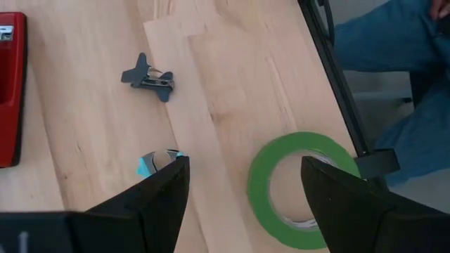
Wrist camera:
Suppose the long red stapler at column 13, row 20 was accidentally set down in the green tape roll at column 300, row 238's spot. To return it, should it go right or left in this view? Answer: Left.
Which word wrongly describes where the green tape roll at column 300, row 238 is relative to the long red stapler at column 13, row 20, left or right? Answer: Left.
